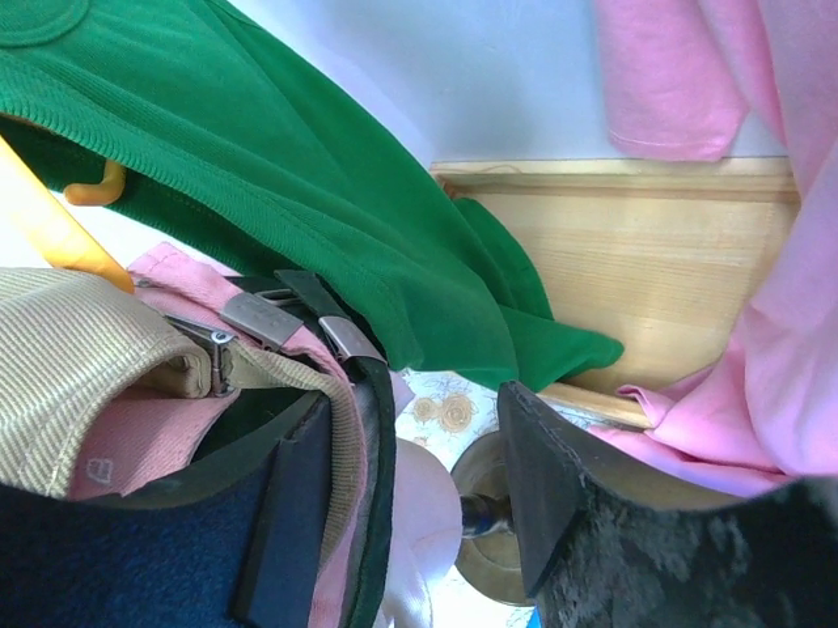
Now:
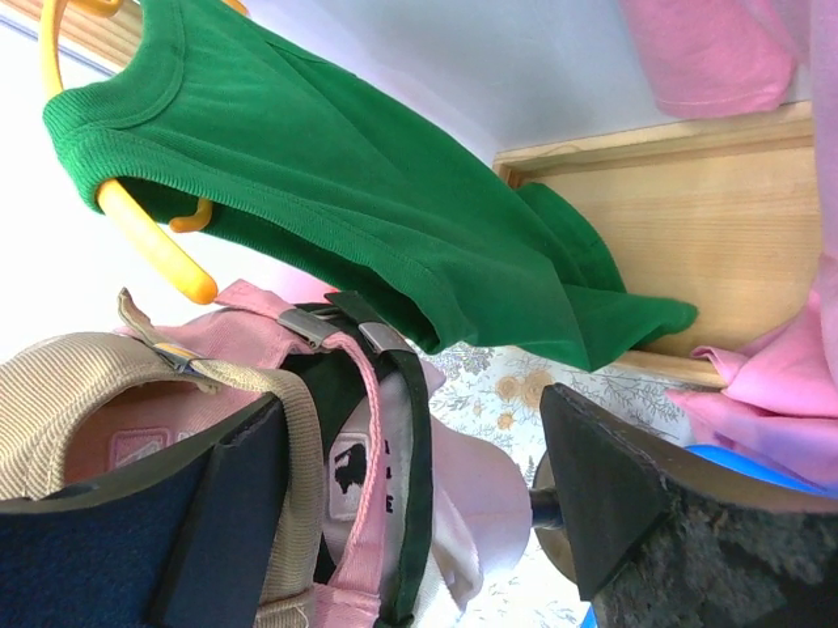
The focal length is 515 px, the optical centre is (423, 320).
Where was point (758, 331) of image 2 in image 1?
[679, 374]
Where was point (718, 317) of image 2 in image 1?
[642, 356]
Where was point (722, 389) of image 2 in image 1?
[646, 430]
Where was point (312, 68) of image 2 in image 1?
[251, 32]
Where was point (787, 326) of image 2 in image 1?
[708, 371]
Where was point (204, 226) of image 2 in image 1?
[113, 201]
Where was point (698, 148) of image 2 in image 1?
[635, 187]
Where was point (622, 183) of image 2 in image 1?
[557, 212]
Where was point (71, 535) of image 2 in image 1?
on the gripper
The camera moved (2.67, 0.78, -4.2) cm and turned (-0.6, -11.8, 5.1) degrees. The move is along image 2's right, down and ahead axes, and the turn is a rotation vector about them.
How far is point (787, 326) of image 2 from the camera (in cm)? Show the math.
In image 1: (708, 371)
Lens distortion: small
With the camera's turn undone = (708, 371) rotated by (0.6, 11.8, -5.1) degrees = (870, 338)
Shift in x = 870 - 787 = 83 px
Pixels from centre = 870 - 423 = 447 px
Depth = (focal length · move right - pixels from centre · move ahead) / shift = (515 · 2.67 - 447 · (-4.2)) / 83 = (1375.05 - (-1877.4)) / 83 = 3252.45 / 83 = 39.2 cm
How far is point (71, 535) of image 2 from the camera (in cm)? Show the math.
In image 1: it moves with the camera, so can't triangulate
Depth ≈ 5.3 cm
